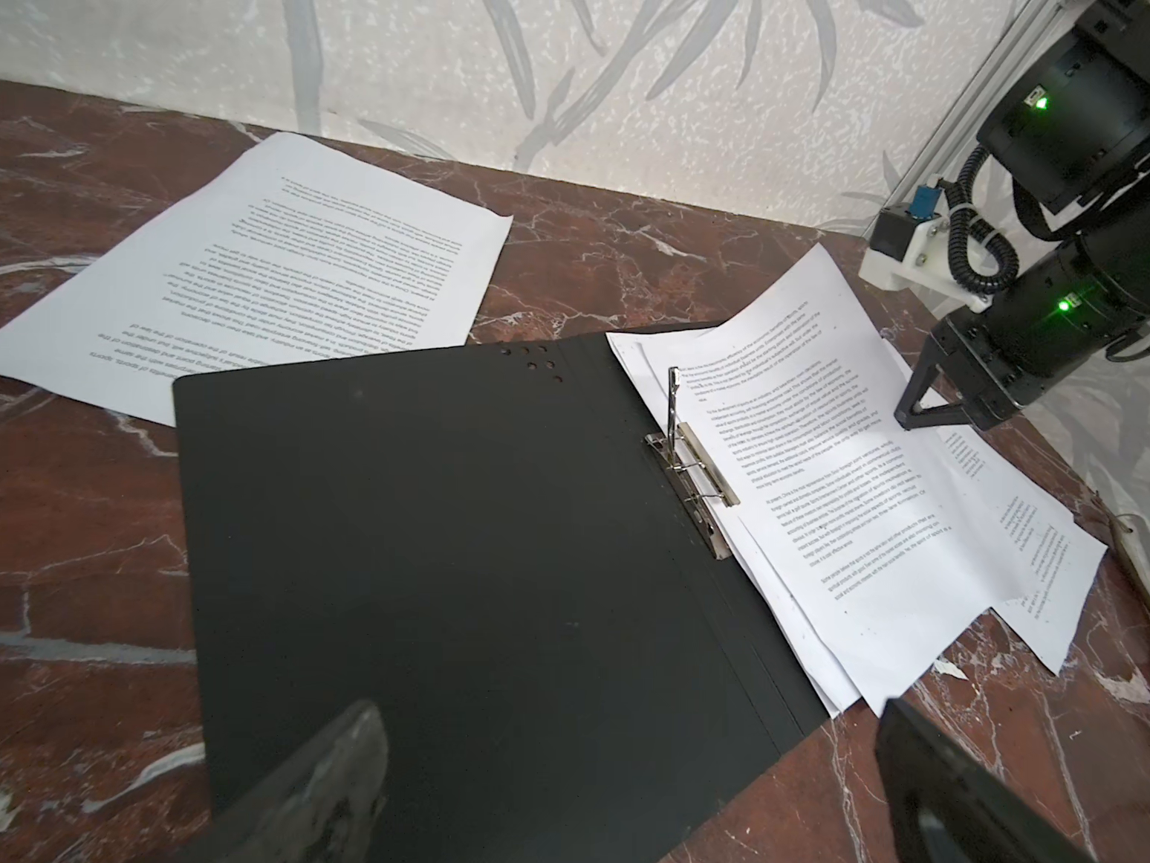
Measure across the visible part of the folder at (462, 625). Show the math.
True size: about 29.1 cm
Edge pixels: (197, 650), (760, 597)
Size in pixels = sqrt((760 - 197)^2 + (650 - 597)^2) = 565 px
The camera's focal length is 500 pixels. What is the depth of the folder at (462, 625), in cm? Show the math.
Distance from the camera = focal length * true size / size in pixels = 500 * 29.1 / 565 = 25.8 cm
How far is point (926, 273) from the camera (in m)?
0.321
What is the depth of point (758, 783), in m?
0.260
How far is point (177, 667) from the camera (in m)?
0.205
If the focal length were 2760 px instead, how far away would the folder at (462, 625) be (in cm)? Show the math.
Distance from the camera = focal length * true size / size in pixels = 2760 * 29.1 / 565 = 142.2 cm
